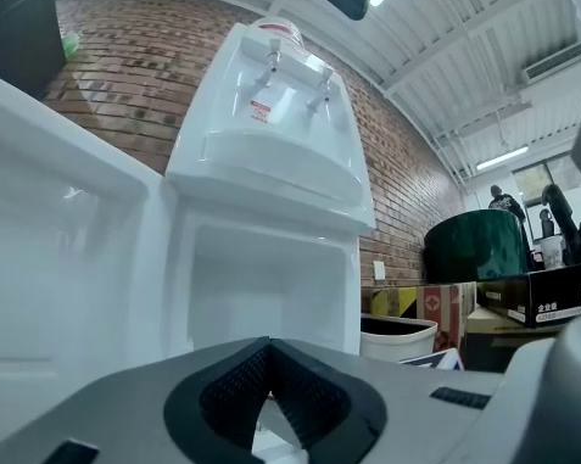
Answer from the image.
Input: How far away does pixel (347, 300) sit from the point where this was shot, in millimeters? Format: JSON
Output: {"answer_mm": 272}
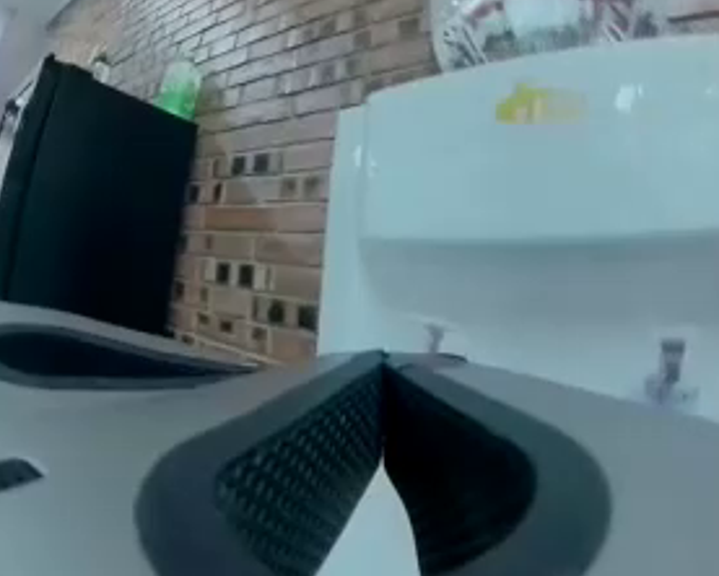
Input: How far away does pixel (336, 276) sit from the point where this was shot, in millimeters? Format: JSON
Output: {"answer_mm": 258}
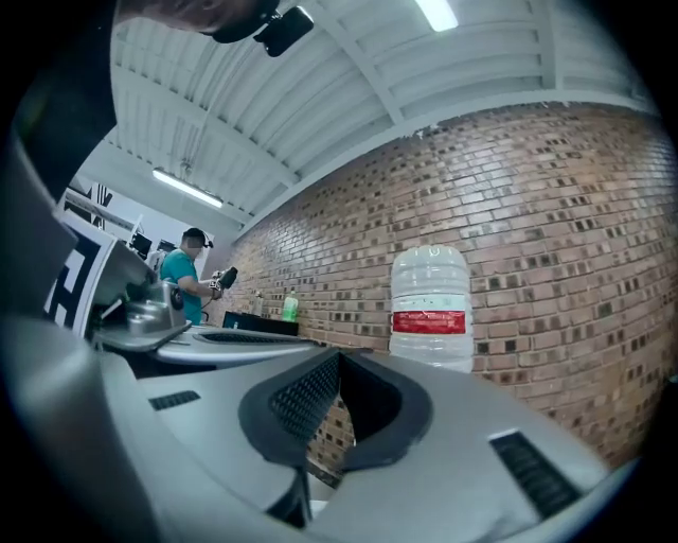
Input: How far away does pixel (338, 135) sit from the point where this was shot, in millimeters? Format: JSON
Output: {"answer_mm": 1446}
